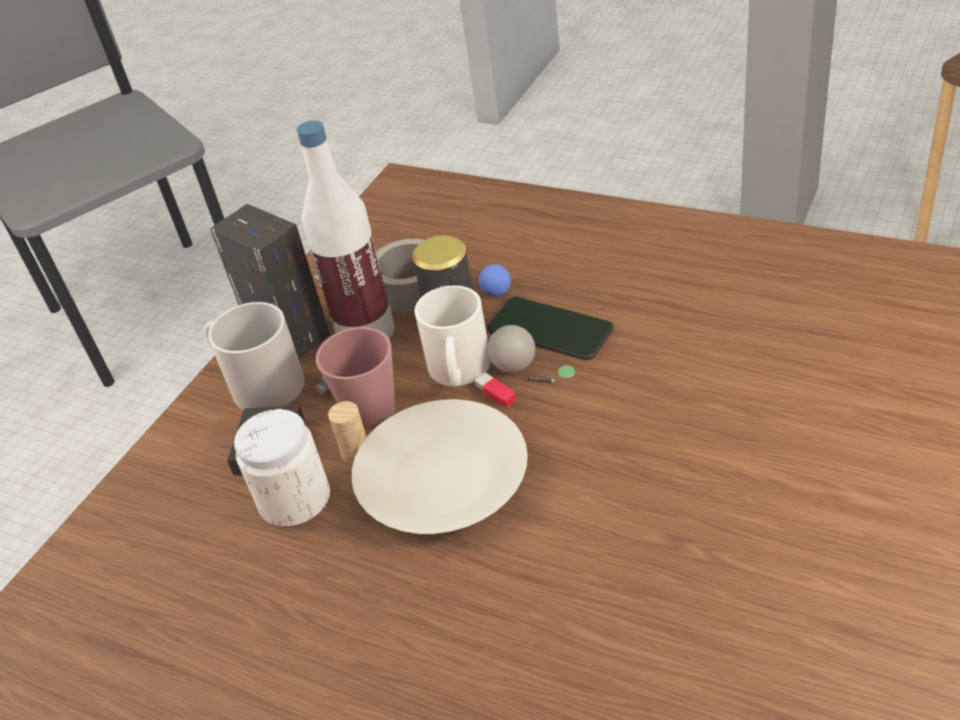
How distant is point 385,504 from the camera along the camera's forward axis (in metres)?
1.118

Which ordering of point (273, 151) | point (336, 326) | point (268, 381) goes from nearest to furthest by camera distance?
point (268, 381)
point (336, 326)
point (273, 151)

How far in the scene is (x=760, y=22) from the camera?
2137 millimetres

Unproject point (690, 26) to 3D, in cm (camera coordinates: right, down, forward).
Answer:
(68.3, -108.1, 338.0)

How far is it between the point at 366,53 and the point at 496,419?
104.38 inches

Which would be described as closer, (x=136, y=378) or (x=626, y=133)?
(x=136, y=378)

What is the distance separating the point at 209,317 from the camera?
258.1cm

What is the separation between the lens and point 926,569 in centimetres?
98.6

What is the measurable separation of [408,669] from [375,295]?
484 mm

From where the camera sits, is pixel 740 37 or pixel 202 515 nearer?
pixel 202 515

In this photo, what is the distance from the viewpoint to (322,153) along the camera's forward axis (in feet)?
3.816

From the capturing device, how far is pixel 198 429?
4.135 ft

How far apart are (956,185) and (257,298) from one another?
196.9 centimetres

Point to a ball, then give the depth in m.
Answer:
[511, 348], 1.221 m

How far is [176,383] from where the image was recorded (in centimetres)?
241.3

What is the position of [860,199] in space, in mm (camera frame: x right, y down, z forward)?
(943, -398, 2582)

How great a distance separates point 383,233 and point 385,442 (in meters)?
0.434

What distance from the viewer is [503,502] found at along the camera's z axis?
3.549 ft

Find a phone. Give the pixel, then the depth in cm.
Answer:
(555, 327), 129.8 cm
